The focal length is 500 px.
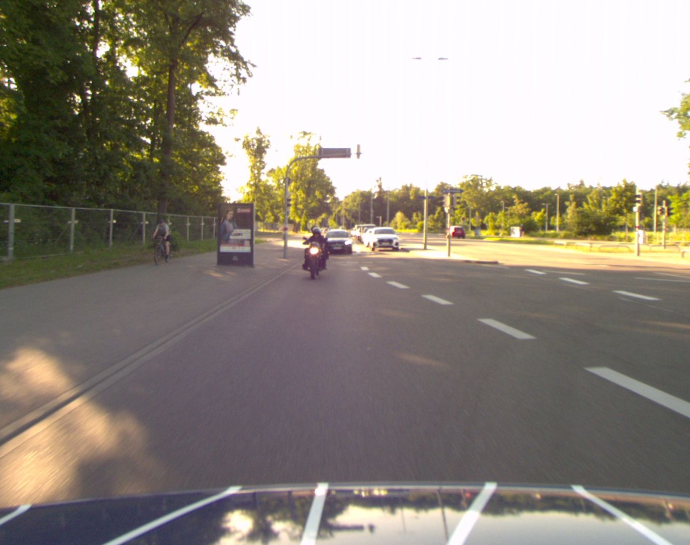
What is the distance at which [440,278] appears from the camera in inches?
608

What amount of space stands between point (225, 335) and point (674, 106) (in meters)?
52.5

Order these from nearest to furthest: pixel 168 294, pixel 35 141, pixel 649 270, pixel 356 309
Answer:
1. pixel 356 309
2. pixel 168 294
3. pixel 649 270
4. pixel 35 141

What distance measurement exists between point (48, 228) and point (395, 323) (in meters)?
16.2

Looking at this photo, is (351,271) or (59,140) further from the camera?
(59,140)

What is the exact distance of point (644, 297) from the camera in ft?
36.7

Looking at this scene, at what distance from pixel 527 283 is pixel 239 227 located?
33.5 ft

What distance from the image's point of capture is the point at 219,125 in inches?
1644

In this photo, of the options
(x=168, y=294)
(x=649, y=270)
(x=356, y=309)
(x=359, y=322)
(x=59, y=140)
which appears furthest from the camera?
(x=59, y=140)

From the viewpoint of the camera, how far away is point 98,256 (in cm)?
1916

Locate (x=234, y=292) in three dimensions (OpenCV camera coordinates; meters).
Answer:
(-2.78, 0.48, 12.23)

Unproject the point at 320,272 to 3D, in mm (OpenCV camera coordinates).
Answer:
(-847, -44, 15442)

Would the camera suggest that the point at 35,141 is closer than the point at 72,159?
Yes

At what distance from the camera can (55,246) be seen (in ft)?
58.4

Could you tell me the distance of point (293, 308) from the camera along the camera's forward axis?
10192 mm

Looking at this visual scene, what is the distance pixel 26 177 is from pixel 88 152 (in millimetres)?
4299

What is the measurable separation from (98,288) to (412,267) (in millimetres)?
11616

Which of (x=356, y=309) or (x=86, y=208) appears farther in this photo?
(x=86, y=208)

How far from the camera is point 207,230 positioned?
4070cm

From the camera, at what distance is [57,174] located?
20.9 m

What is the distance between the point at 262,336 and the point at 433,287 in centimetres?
675

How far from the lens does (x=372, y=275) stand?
16.7 meters

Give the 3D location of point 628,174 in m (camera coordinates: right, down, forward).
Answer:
(28.55, -10.17, 51.27)
